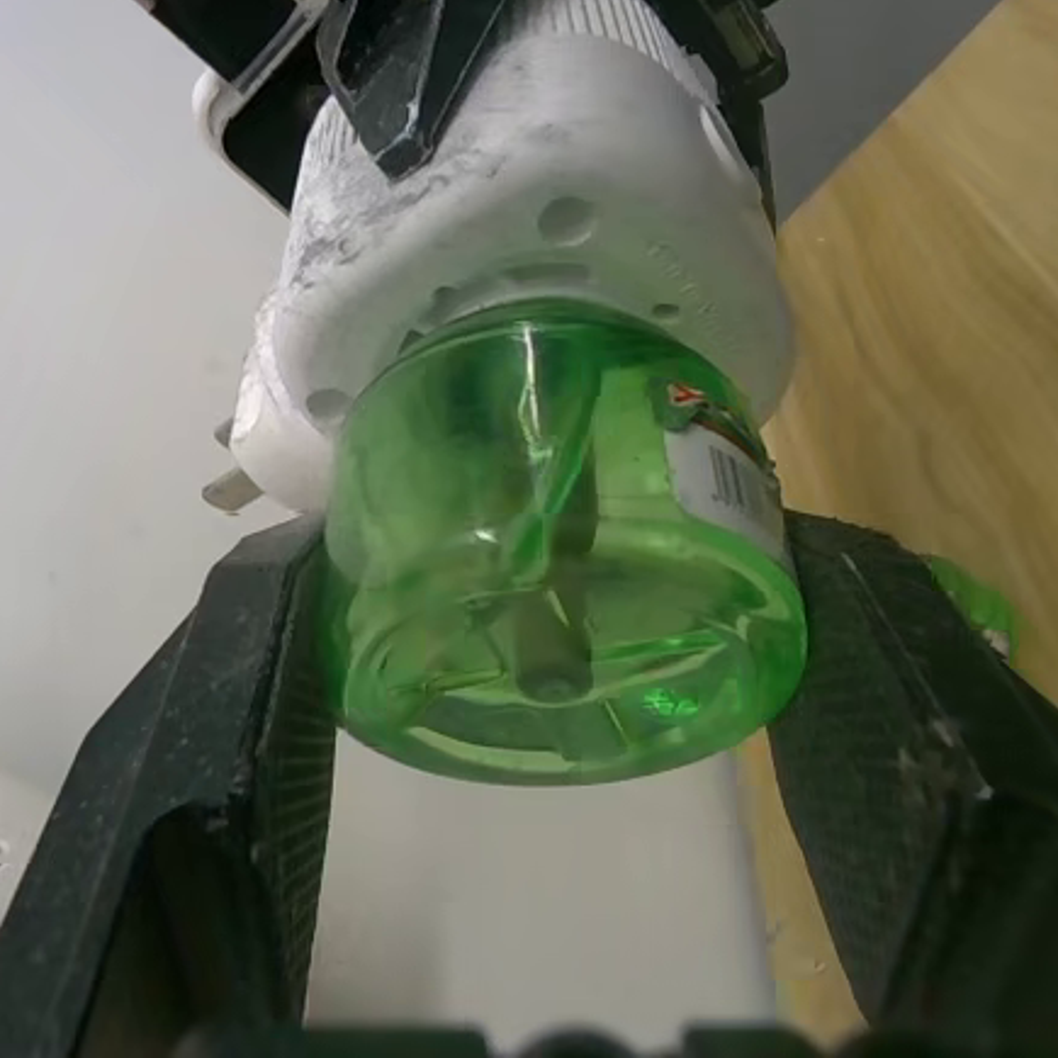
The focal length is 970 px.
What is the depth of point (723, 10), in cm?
14.4
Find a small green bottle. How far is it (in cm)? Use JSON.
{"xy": [565, 597], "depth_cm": 7.3}
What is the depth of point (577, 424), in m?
0.08
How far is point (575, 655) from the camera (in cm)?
7.8
